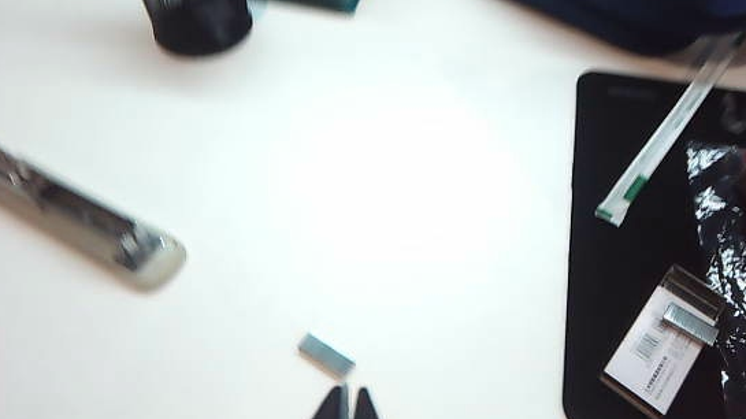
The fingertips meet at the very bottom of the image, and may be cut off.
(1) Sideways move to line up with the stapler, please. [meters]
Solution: 0.212 m left
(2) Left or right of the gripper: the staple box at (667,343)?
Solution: Right
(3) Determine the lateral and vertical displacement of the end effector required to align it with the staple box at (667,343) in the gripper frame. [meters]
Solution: 0.155 m right, 0.198 m down
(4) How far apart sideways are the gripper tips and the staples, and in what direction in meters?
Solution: 0.043 m left
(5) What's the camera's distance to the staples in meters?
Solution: Approx. 0.371 m
